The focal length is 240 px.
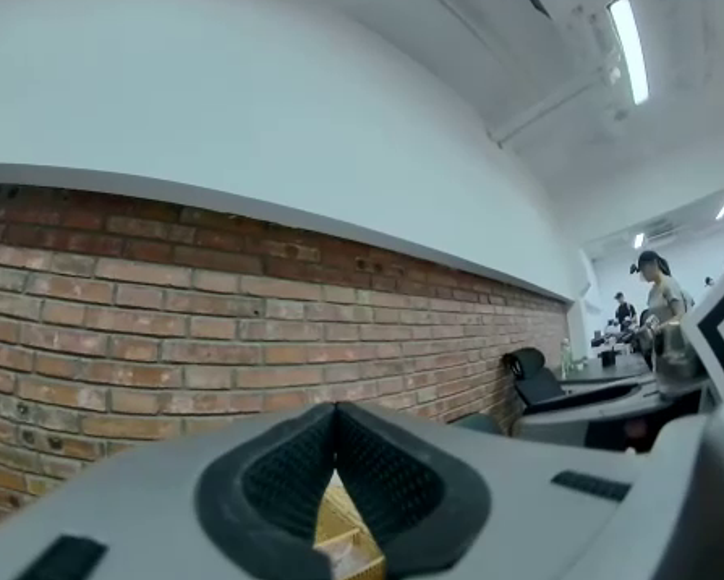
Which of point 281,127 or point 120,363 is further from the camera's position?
point 281,127

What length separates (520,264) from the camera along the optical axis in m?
1.393

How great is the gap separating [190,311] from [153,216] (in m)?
0.261

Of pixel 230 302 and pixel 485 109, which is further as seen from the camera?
pixel 485 109

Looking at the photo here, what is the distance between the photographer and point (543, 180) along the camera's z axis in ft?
9.544

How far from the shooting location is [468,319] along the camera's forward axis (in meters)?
1.126

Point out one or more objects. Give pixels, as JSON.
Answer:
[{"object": "box", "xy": [352, 564]}]

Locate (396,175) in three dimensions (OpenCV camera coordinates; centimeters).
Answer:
(12.4, -39.4, 80.2)

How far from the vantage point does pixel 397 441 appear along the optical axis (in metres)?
0.076

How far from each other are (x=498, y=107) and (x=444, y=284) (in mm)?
2109

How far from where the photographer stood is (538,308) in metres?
1.869

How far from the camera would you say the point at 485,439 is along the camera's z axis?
72 millimetres

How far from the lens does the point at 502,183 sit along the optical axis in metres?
1.600

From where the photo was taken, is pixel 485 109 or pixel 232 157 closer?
pixel 232 157

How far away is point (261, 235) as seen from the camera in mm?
619

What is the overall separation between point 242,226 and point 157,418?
512 mm

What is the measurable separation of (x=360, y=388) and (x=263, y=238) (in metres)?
0.512

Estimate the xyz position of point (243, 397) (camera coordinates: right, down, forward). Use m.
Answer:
(-0.271, 0.256, 0.503)
